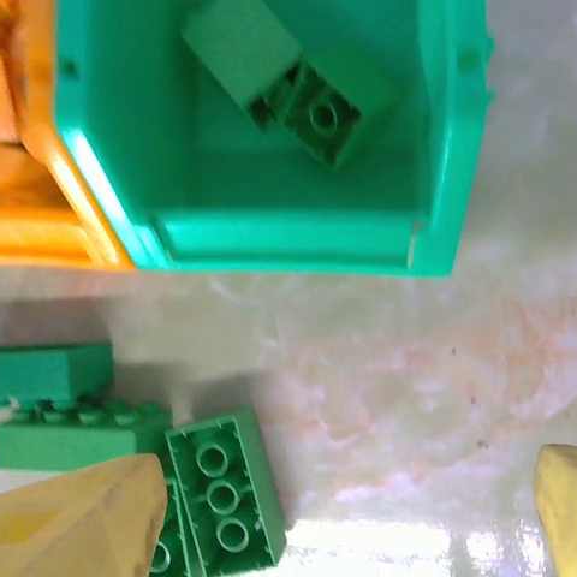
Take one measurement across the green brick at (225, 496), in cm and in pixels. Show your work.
Actual span: about 3.6 cm
Opposite edges: (186, 507), (272, 484)
Span in pixels = sqrt((272 - 186)^2 + (507 - 484)^2) = 89 px
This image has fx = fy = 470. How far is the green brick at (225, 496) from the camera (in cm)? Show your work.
Distance = focal length * actual span / span in pixels = 470 * 3.6 / 89 = 19.0 cm
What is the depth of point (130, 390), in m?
0.218
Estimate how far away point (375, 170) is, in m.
0.200
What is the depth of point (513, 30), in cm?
19.5
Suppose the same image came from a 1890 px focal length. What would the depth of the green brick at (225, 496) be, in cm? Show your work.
Distance = focal length * actual span / span in pixels = 1890 * 3.6 / 89 = 76.4 cm
